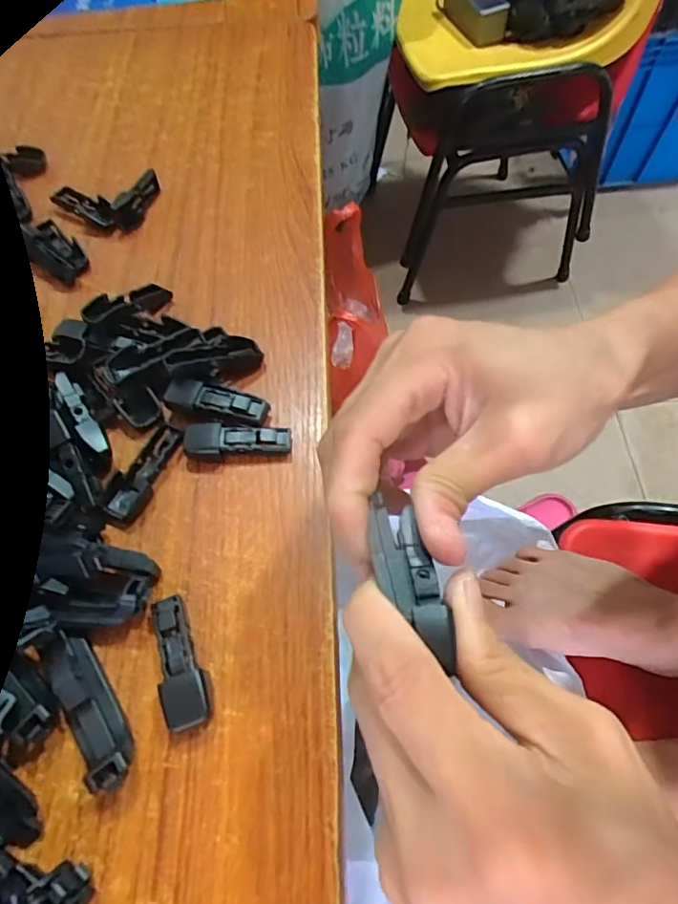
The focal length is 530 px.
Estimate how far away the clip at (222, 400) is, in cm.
26.9
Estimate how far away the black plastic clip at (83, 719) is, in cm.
20.3
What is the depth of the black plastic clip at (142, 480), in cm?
25.7
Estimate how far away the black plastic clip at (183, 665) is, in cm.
21.4
